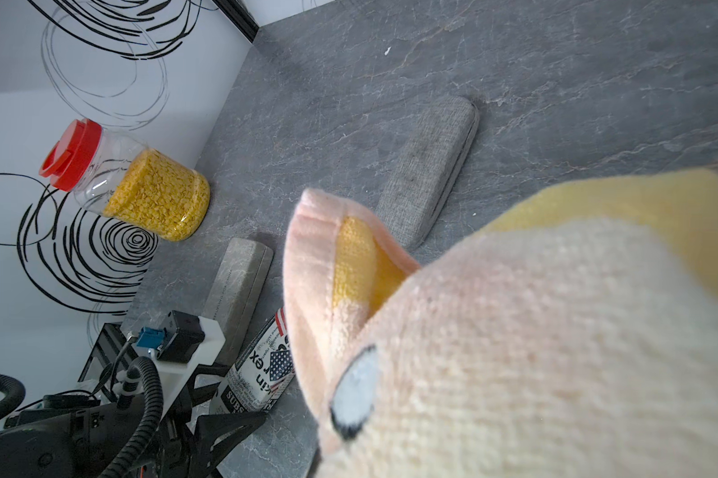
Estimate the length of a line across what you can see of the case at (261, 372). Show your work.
Physical size ~ 6.4 cm
Opposite edges: (240, 356), (284, 390)
Size in pixels = sqrt((284 - 240)**2 + (390 - 356)**2) = 56 px
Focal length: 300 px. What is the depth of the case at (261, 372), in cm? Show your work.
Depth = focal length * physical size / size in pixels = 300 * 6.4 / 56 = 34.3 cm
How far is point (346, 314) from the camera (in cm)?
8.4
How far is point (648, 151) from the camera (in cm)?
23.4
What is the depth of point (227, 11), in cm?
70.1
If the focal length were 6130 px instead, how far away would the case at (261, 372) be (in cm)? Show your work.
Depth = focal length * physical size / size in pixels = 6130 * 6.4 / 56 = 700.6 cm
